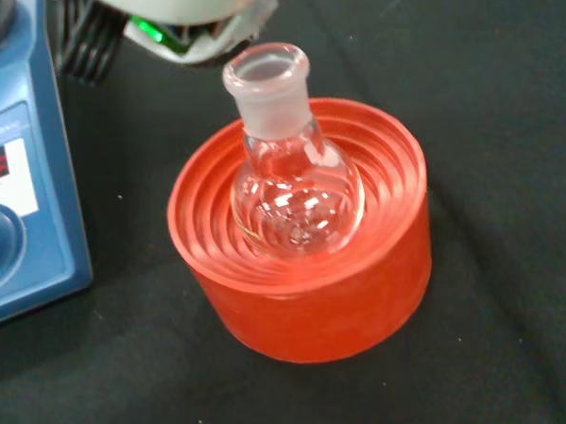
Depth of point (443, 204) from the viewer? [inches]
Its depth is about 9.8 inches.
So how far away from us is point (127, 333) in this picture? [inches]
Approximately 9.5 inches.
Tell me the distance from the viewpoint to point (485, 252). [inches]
Its depth is about 9.0 inches.
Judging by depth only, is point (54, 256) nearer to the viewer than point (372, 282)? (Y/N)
N.
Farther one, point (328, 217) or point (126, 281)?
Point (126, 281) is the more distant one.
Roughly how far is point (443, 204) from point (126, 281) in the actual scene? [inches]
About 5.7 inches.
